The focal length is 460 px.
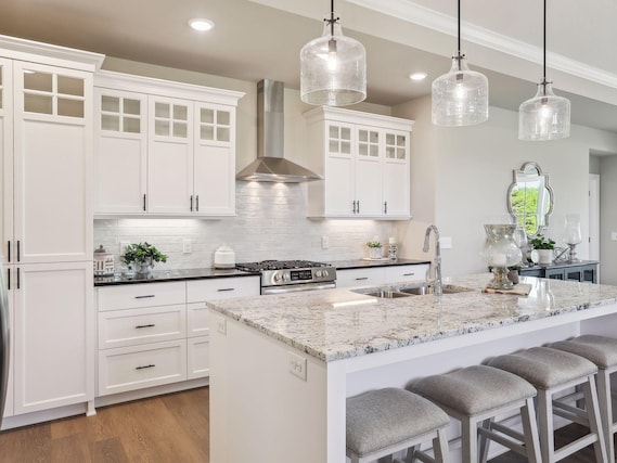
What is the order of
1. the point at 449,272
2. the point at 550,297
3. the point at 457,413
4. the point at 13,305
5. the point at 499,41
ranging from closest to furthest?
the point at 457,413 < the point at 550,297 < the point at 13,305 < the point at 499,41 < the point at 449,272

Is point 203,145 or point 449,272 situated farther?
point 449,272

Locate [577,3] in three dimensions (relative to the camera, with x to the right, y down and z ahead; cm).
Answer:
(195, -165, 329)

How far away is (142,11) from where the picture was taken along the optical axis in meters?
2.96

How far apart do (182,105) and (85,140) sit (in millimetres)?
948

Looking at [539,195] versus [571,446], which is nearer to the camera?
[571,446]

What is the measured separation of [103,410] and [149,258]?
44.8 inches

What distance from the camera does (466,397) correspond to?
1860 millimetres

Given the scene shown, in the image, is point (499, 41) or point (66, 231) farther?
point (499, 41)

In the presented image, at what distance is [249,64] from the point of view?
3941 mm

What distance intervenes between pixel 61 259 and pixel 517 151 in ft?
16.9

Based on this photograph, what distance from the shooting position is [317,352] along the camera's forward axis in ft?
4.64

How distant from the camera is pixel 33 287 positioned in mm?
2905

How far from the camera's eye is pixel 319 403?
4.69 feet

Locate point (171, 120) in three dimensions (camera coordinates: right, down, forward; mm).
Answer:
(-1117, -905, 3730)

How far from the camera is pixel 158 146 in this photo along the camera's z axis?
3677 millimetres

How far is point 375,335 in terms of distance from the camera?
1614 millimetres

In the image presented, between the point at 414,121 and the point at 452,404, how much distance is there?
3.81m

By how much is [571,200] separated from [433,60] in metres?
3.82

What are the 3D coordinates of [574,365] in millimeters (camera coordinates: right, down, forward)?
(1321, 668, 2254)

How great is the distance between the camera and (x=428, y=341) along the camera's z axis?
1.65 meters

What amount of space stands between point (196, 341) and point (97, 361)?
27.9 inches

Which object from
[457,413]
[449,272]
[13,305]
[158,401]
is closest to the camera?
[457,413]
